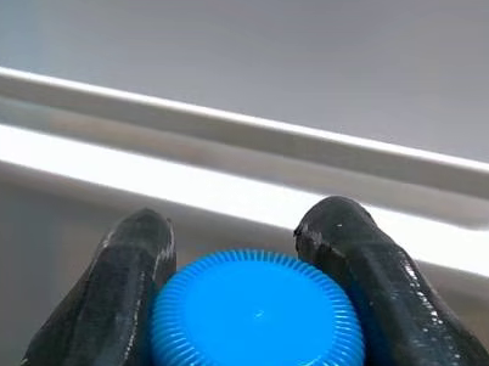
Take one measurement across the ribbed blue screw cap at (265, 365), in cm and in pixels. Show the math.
Real size: about 2.6 cm
Endpoints: (155, 365), (361, 365)
Apparent size = 361 - 155 = 206 px
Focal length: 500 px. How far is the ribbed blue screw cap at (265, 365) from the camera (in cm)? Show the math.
Depth = focal length * real size / apparent size = 500 * 2.6 / 206 = 6.3 cm
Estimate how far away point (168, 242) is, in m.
0.083
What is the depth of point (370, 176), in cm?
23.4
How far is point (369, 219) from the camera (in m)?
0.084
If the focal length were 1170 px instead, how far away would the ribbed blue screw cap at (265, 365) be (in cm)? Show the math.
Depth = focal length * real size / apparent size = 1170 * 2.6 / 206 = 14.8 cm
